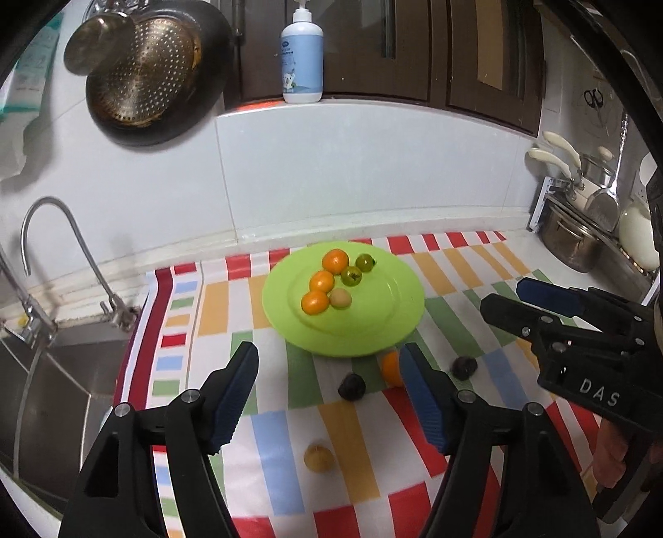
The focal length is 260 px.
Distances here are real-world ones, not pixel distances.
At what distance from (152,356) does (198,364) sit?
7.9cm

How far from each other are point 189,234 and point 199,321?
14.9 cm

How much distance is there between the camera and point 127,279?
1.190ft

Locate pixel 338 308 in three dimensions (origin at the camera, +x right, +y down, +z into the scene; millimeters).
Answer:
(13, 35, 328)

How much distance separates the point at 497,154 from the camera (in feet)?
1.30

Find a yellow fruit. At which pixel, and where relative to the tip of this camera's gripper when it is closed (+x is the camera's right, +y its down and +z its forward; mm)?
(319,457), offset (-7, 116, 48)

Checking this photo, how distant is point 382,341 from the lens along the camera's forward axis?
0.917 ft

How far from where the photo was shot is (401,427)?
0.21m

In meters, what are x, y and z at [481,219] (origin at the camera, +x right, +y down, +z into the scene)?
(0.337, -0.136, 0.477)

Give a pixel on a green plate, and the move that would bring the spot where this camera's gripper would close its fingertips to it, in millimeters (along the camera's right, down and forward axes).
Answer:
[385, 327], offset (70, 22, 169)

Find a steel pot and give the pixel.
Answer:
(576, 240)

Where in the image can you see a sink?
[54, 381]

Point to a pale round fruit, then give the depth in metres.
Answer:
(341, 298), 0.322 metres

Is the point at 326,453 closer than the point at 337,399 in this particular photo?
Yes

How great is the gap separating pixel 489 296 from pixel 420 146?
33.6 centimetres

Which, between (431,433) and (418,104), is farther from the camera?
(418,104)

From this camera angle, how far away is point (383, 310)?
32.9 cm

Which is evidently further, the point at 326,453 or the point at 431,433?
the point at 326,453

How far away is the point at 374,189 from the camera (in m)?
0.40

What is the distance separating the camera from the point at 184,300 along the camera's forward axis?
353mm

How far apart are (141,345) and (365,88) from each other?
53.8cm

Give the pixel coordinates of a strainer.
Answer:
[153, 75]

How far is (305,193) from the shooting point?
1.248 ft
